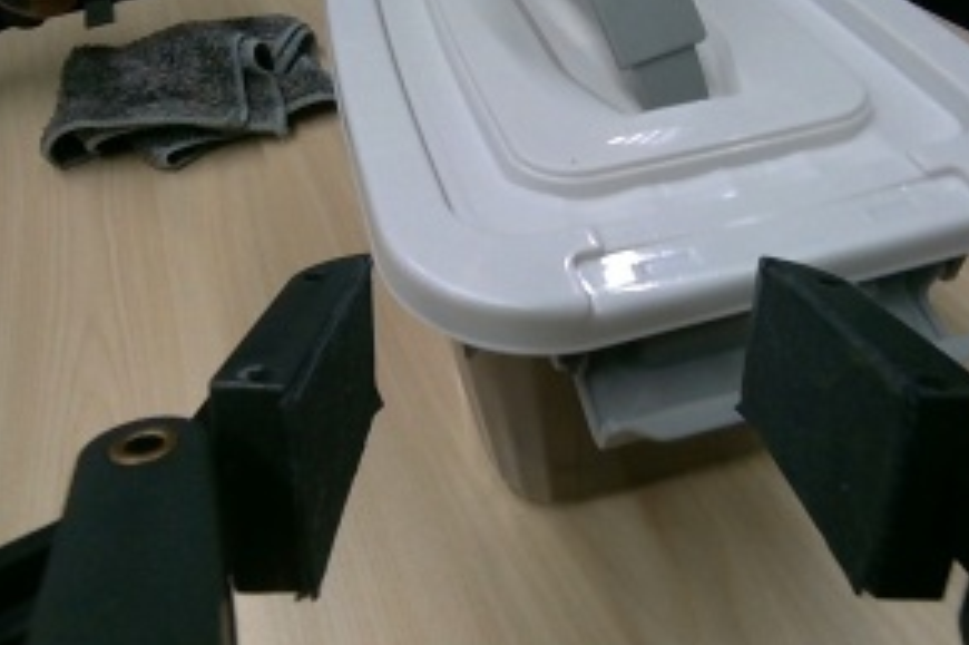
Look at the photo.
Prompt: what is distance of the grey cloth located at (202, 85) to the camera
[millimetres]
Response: Approximately 421 mm.

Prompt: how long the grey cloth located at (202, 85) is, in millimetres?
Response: Approximately 155 mm.

